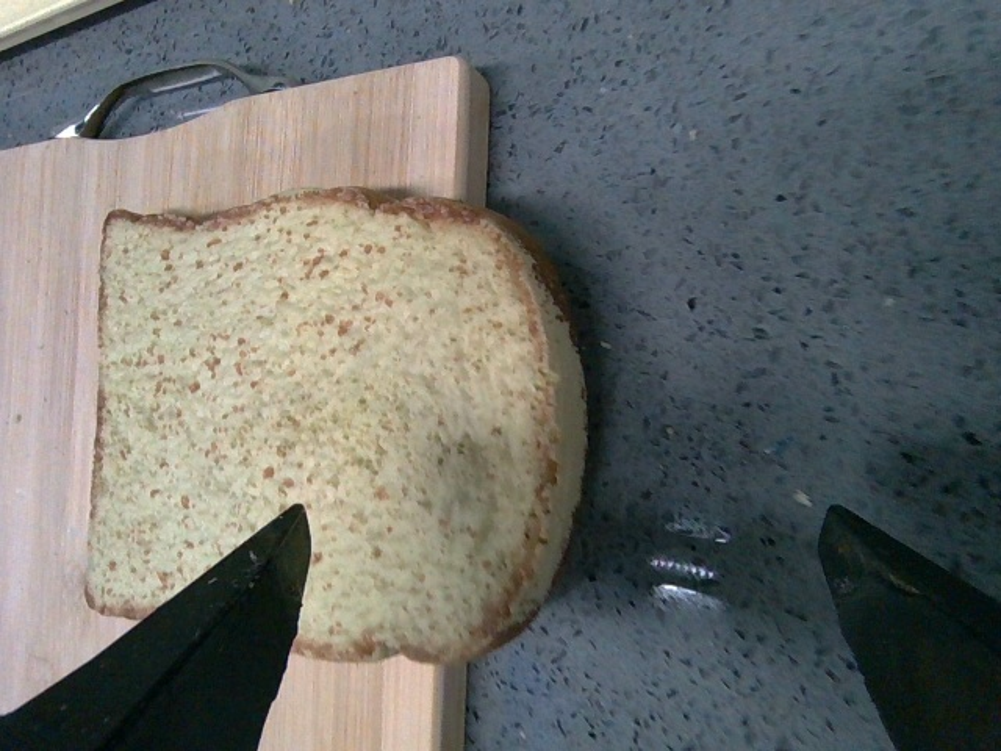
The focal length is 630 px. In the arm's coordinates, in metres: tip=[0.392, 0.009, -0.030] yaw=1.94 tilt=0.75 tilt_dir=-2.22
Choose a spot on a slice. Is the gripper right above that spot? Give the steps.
Slice: at (352, 352)
Spot straight below the gripper: (621, 502)
Gap right in the image ≈ -0.052 m
Gap up in the image ≈ 0.032 m
Image right, in the arm's axes = (cos(yaw), sin(yaw)) = (cos(1.94), sin(1.94)) = (-0.361, 0.933)
Image up, in the arm's axes = (-sin(yaw), cos(yaw)) = (-0.933, -0.361)
Move = gap right × image right + gap up × image up = -0.052 × (-0.361, 0.933) + 0.032 × (-0.933, -0.361) = (-0.011, -0.060) m
New position = tip + move = (0.392, 0.009) + (-0.011, -0.060) = (0.381, -0.051) m
Distance to move = √((-0.011)² + (-0.060)²) = 0.061 m
Lined up (within 0.02 m)? 0.061 ≥ 0.02, so no
